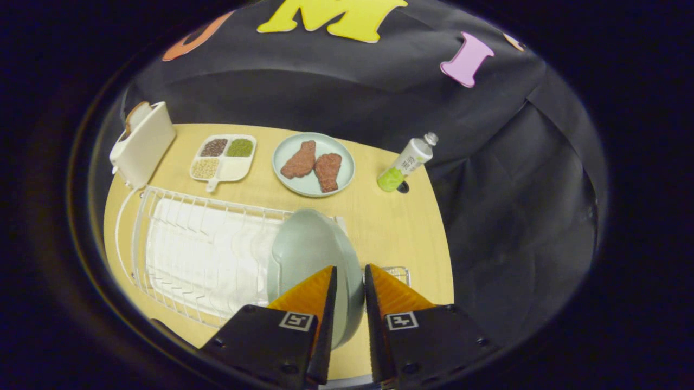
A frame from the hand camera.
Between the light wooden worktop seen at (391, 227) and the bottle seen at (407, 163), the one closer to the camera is the bottle.
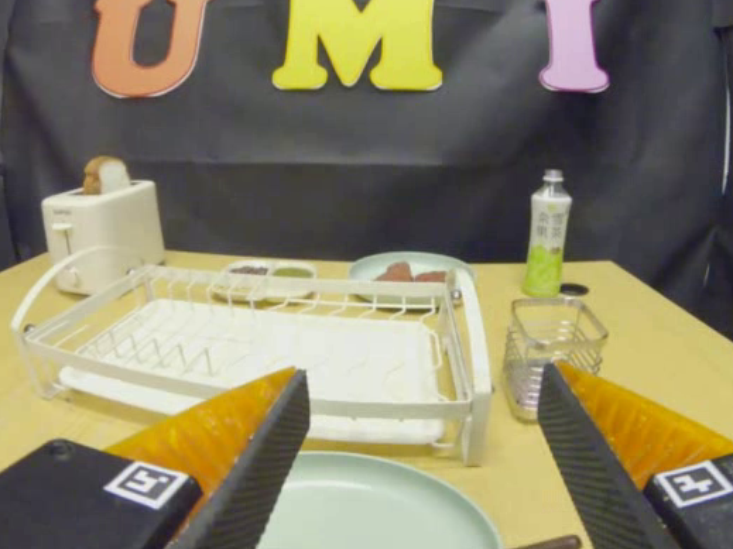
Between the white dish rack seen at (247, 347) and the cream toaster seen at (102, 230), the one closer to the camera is the white dish rack.
